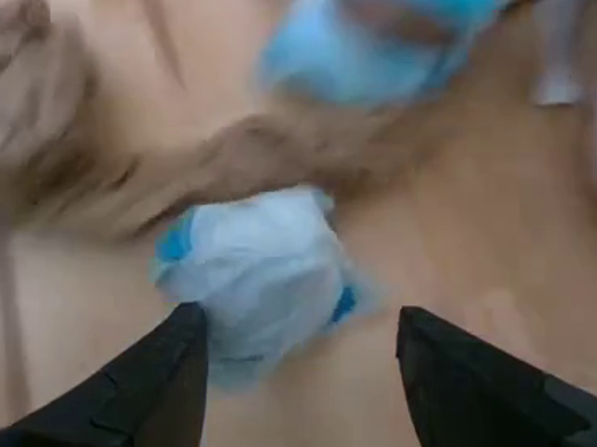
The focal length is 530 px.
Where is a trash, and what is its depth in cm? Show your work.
Position in the image: (249, 260)
Opposite edges: (221, 203), (301, 345)
Size in the image = √((301 − 221)² + (345 − 203)²) = 163 px
Physical size ≈ 4.0 cm
Depth = focal length × physical size ÷ size in the image = 530 × 4.0 ÷ 163 = 13.0 cm
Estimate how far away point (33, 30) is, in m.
0.161
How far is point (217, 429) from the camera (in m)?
0.137
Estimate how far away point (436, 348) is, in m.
0.087
